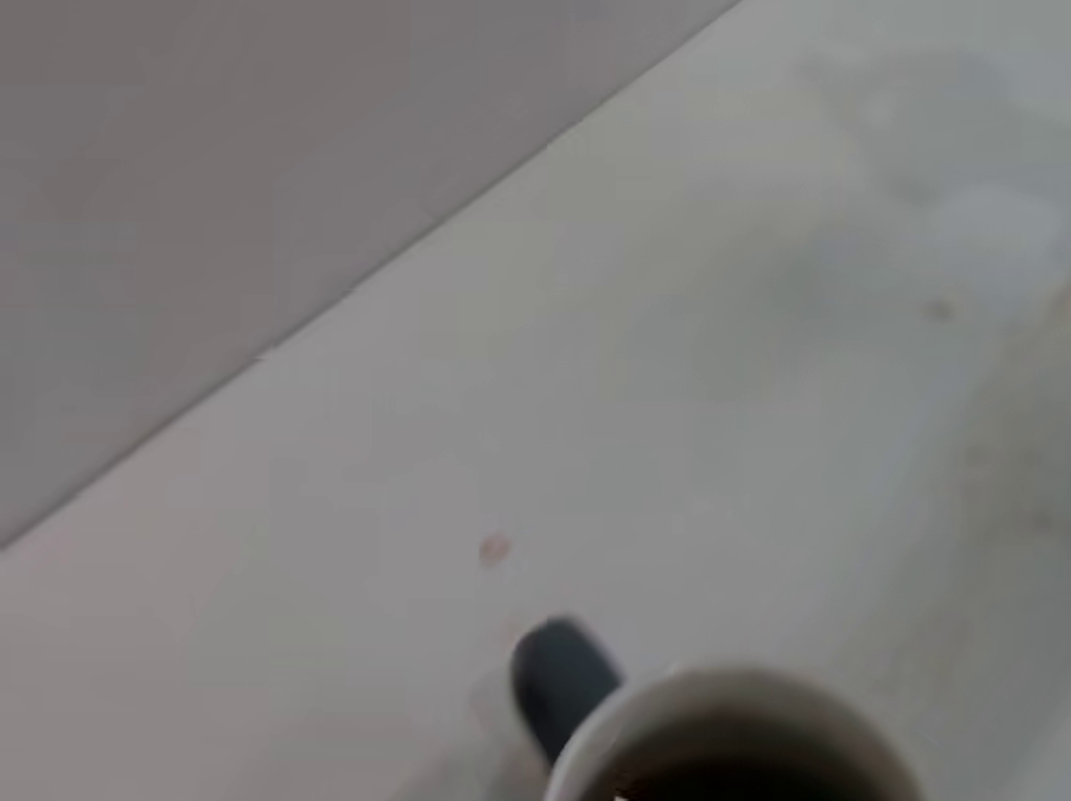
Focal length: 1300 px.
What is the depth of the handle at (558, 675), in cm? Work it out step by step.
True size ≈ 2.9 cm
Edges: (521, 720), (591, 637)
Apparent size = √((591 − 521)² + (720 − 637)²) = 109 px
Depth = focal length × true size / apparent size = 1300 × 2.9 / 109 = 34.6 cm
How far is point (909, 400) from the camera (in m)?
0.439
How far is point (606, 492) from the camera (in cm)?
41.6
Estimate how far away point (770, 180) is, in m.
0.511
